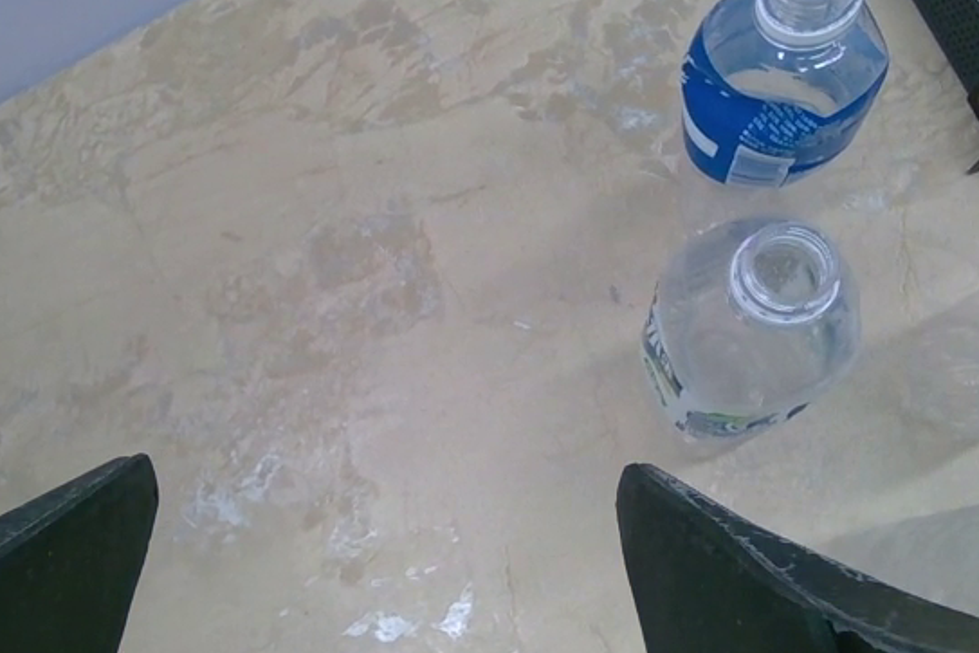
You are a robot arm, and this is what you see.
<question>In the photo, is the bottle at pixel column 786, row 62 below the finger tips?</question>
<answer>No</answer>
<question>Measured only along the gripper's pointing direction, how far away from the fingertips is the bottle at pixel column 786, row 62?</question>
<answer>0.160m</answer>
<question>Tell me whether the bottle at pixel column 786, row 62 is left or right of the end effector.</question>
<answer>Right</answer>
